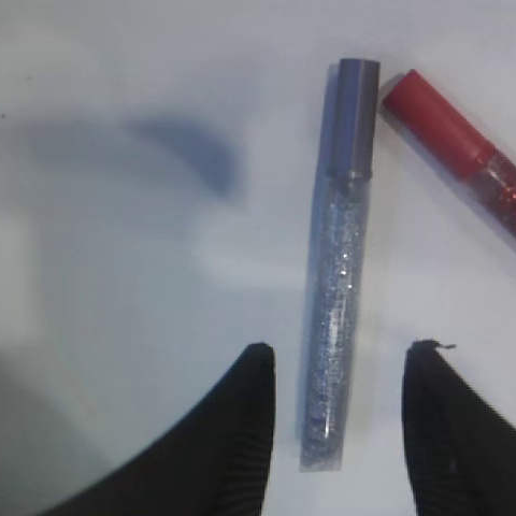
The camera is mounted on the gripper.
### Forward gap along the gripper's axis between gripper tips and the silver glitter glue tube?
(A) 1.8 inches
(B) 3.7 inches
A

